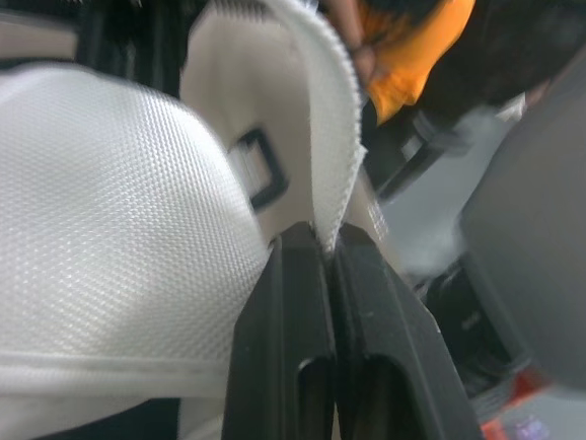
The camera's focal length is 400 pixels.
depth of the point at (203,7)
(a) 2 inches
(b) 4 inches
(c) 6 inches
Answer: c
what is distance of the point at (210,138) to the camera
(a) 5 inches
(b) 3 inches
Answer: a
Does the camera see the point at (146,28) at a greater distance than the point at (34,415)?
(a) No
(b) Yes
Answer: b
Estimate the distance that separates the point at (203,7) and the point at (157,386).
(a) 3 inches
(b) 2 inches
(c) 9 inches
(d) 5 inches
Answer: d
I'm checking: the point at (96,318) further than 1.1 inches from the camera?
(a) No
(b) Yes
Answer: b
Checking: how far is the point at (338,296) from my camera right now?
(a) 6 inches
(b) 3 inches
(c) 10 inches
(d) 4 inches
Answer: b
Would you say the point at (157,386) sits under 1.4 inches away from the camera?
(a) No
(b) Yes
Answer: a
